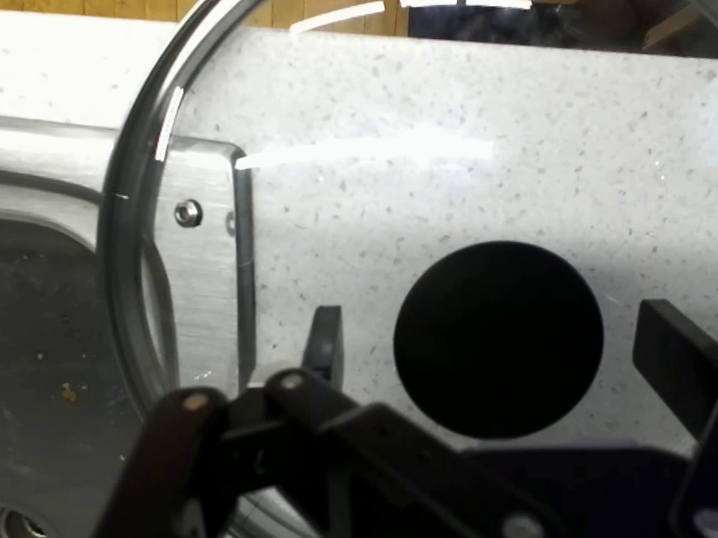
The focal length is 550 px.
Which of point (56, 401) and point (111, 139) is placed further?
point (56, 401)

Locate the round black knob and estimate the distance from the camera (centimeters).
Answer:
(498, 339), 14.7 centimeters

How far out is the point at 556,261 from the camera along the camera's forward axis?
142mm

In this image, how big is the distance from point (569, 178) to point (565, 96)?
1.19 inches

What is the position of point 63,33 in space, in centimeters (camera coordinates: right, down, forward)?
(-11.0, -8.9, 21.0)

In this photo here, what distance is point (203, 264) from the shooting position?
22.2cm

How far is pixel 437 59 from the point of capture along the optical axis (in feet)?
0.650

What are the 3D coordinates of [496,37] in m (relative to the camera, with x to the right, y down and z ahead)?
(0.050, -0.085, 0.197)

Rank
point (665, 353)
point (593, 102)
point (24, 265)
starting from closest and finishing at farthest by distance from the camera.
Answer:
1. point (665, 353)
2. point (593, 102)
3. point (24, 265)

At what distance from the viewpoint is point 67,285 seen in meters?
0.369

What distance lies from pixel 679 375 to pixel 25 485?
0.444 metres

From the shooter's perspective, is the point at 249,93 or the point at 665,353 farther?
the point at 249,93

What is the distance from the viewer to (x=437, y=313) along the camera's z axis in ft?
0.484

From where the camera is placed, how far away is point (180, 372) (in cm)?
23.4

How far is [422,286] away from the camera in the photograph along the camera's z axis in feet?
0.484

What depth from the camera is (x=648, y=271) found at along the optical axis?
8.17 inches

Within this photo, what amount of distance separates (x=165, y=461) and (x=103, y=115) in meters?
0.168
